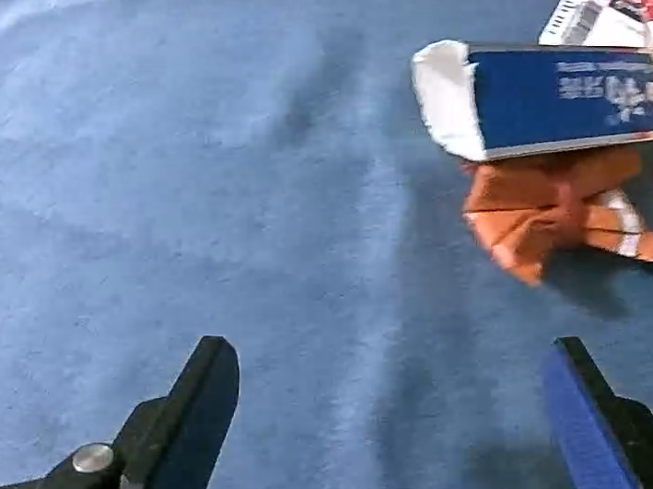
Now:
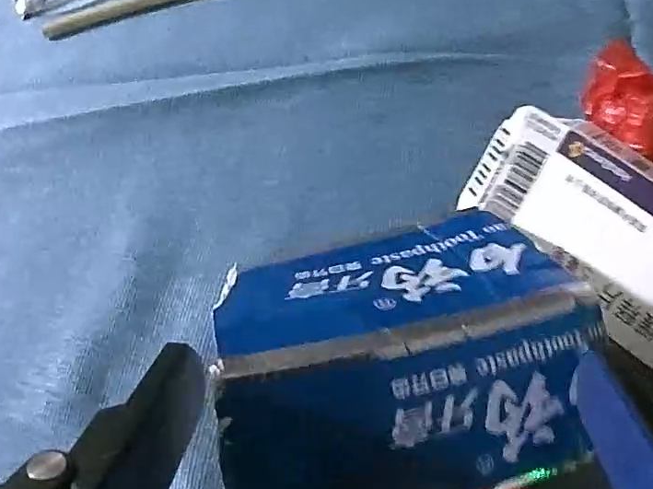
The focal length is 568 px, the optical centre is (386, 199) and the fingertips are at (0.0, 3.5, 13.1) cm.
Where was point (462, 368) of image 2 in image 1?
[593, 66]
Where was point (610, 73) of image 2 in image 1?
out of view
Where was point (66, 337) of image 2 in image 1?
[267, 90]
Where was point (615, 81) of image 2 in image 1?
out of view
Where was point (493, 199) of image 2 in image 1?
[570, 35]
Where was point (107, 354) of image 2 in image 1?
[310, 98]
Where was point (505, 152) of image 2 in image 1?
[574, 7]
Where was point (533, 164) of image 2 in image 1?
[593, 14]
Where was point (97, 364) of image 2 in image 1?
[302, 102]
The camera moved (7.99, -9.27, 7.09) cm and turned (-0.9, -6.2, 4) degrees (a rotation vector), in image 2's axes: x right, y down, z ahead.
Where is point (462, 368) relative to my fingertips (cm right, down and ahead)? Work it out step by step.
In image 1: (593, 66)
Lens distortion: too large to triangulate
Estimated depth ~ 10.2 cm
Right of the camera ~ 1.4 cm
Down from the camera ~ 3.2 cm
From the fingertips = (right, down, depth) - fingertips = (1.4, 3.2, 10.2) - (0.0, 3.5, 13.1) = (1.4, -0.3, -2.9) cm
Between the fingers? maybe
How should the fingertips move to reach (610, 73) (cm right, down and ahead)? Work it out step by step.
In image 1: out of view, so can't triangulate
Estimated depth ~ 16.7 cm
Right of the camera ~ 7.1 cm
Down from the camera ~ -4.0 cm
From the fingertips = (right, down, depth) - fingertips = (7.1, -4.0, 16.7) - (0.0, 3.5, 13.1) = (7.1, -7.5, 3.6) cm
Between the fingers? no
